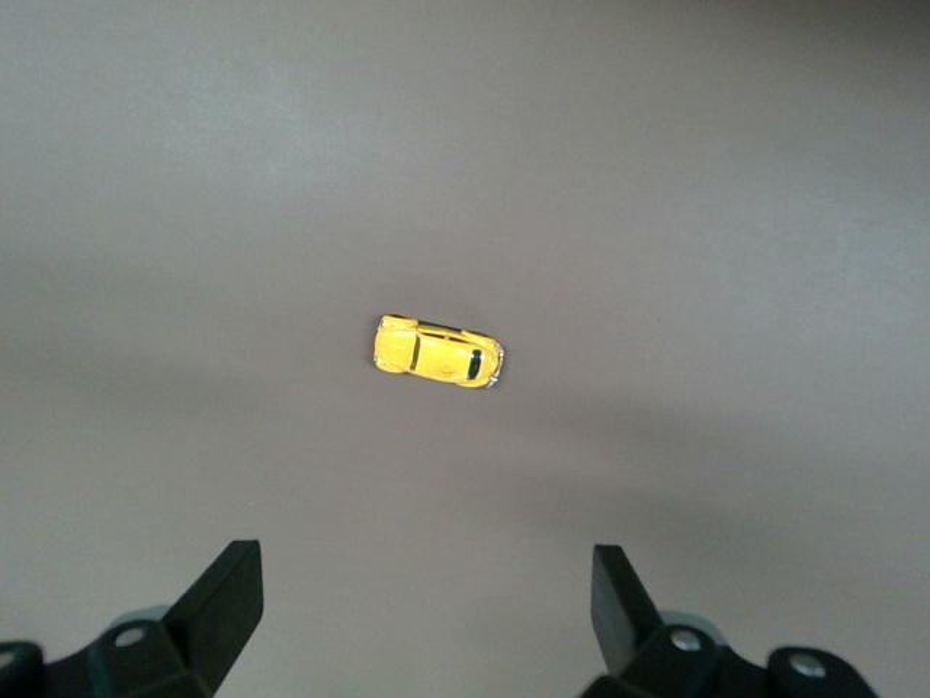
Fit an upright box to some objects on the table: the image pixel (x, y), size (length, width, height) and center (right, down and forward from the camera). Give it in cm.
- yellow toy car: [403, 345]; [10.6, 4.5, 3.6]; [-2.2, 0.2, 47.6] cm

